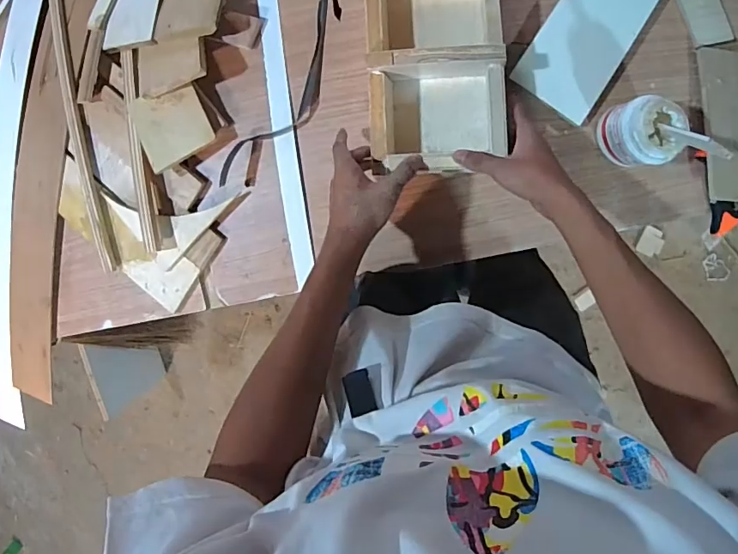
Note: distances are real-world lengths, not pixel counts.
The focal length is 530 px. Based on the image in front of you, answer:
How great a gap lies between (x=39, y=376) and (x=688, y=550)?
2.958 feet

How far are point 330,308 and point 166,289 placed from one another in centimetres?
33.3

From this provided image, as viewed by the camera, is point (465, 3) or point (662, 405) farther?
point (465, 3)

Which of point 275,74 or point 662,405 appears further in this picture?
point 275,74

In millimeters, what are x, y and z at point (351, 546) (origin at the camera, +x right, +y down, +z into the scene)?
(-10, 136, 242)

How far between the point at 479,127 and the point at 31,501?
2.306m

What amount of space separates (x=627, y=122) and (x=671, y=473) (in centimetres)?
39.3

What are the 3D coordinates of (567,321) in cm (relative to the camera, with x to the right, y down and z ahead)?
(24.9, 5.6, 63.3)

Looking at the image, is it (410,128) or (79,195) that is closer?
(410,128)

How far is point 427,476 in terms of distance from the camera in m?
0.310

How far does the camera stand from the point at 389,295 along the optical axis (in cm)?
155.5

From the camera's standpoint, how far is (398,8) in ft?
1.960

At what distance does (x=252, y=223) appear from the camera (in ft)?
2.236

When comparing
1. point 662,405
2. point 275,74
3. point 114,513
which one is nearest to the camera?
point 114,513

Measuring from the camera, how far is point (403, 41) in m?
0.603

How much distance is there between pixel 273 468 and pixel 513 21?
0.574m

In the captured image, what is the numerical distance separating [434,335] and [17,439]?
194.2 cm

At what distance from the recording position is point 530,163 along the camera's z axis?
0.489 meters

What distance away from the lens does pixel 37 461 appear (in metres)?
1.715

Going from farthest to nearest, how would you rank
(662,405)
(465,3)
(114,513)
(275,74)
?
(275,74) > (465,3) > (662,405) > (114,513)

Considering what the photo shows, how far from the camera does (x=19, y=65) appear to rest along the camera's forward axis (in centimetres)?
65.5

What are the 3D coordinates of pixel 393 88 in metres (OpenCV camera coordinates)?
(0.029, -0.227, 0.609)

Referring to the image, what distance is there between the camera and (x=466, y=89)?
590 mm
